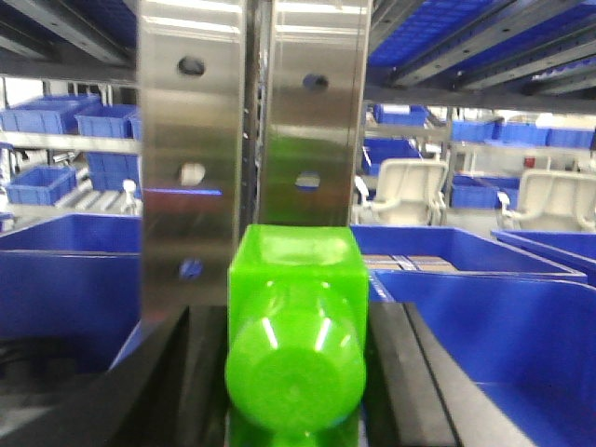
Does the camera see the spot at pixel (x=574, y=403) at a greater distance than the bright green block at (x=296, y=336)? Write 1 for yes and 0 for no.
1
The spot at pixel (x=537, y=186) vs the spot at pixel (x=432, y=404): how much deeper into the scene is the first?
2133 mm
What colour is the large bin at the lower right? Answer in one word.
Blue
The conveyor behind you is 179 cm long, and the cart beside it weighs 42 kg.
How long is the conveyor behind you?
The conveyor behind me is 179 cm long.
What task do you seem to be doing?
I seem to be picking up or moving a green object near some storage bins.
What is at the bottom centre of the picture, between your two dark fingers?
It is a bright green object with a boxy top and a rounded lower part.
